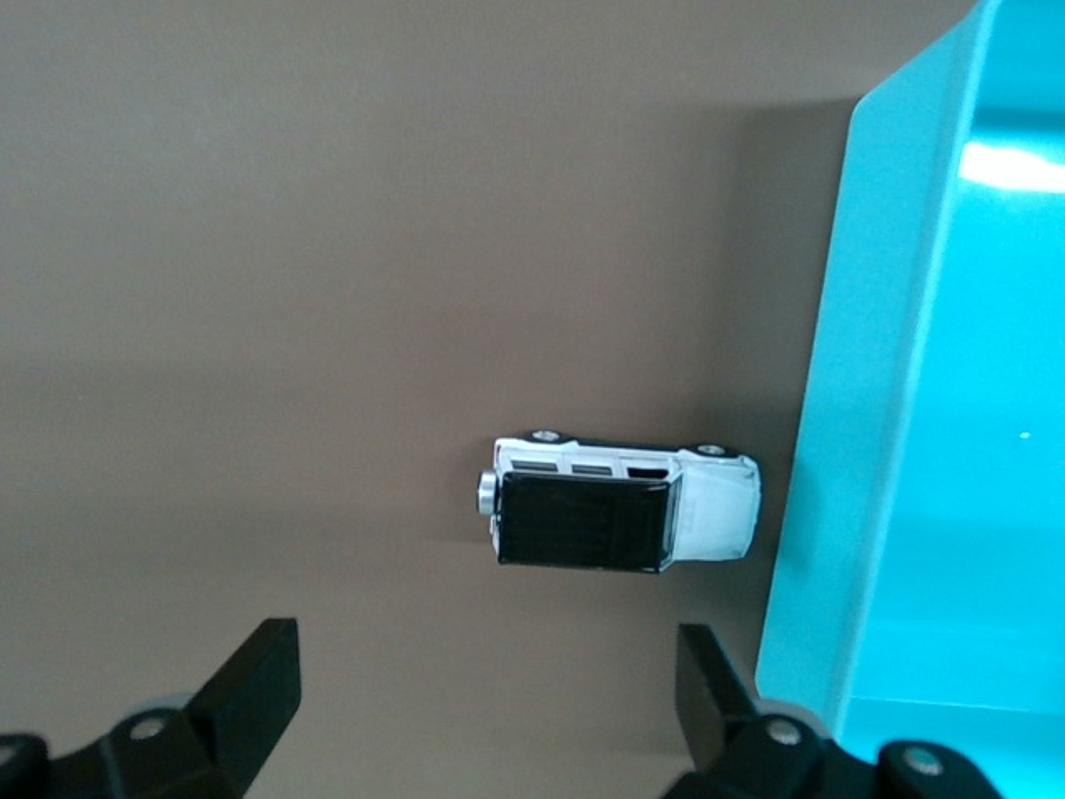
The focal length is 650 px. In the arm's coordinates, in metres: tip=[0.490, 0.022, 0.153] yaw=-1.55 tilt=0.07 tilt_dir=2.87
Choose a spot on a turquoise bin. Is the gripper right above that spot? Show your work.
Turquoise bin: pixel (916, 623)
Where the gripper would land: (513, 497)
Offset right in the picture ≈ 0.208 m
Offset up in the picture ≈ -0.090 m
Picture right, in the arm's axes = (cos(yaw), sin(yaw)) = (cos(-1.55), sin(-1.55)) = (0.021, -1.000)
Picture up, in the arm's axes = (-sin(yaw), cos(yaw)) = (1.000, 0.021)
Move = offset right × picture right + offset up × picture up = 0.208 × (0.021, -1.000) + (-0.090) × (1.000, 0.021) = (-0.086, -0.210) m
New position = tip + move = (0.490, 0.022) + (-0.086, -0.210) = (0.404, -0.188) m
Distance to move = √((-0.086)² + (-0.210)²) = 0.227 m
Lined up (within 0.02 m)? 0.227 ≥ 0.02, so no
